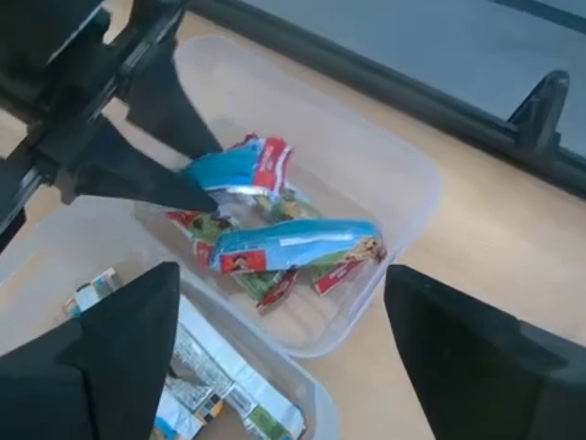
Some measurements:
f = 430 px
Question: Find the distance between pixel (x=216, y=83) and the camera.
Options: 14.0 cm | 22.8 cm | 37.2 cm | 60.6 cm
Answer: 37.2 cm

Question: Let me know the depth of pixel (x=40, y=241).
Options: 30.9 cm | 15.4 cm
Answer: 30.9 cm

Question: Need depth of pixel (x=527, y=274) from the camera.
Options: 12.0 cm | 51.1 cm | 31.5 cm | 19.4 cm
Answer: 31.5 cm

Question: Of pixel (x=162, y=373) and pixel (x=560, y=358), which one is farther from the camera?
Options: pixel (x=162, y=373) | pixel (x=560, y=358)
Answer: pixel (x=162, y=373)

